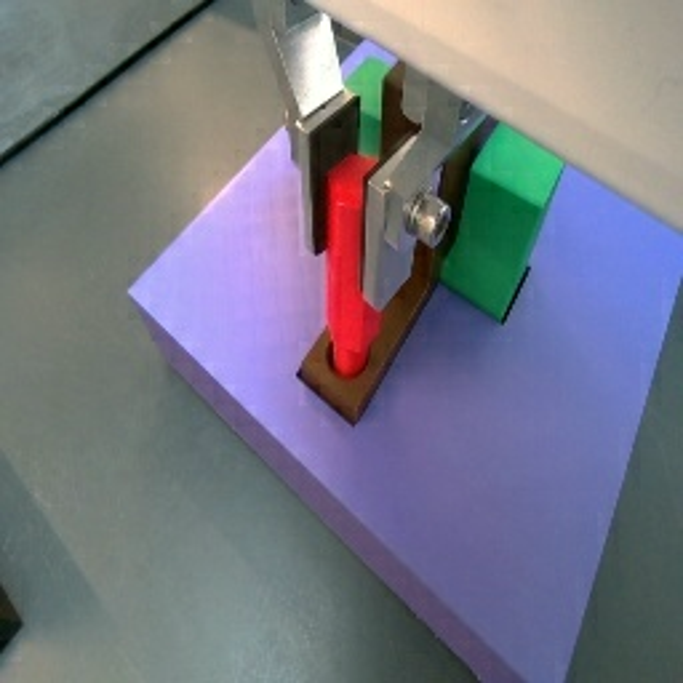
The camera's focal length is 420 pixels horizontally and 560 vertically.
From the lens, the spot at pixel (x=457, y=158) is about 164 mm away.
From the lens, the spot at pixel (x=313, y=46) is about 128 mm away.
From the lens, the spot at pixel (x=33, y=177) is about 343 mm away.
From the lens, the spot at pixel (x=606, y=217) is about 223 mm away.
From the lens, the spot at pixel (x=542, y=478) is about 167 mm away.
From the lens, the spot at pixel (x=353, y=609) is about 199 mm away.
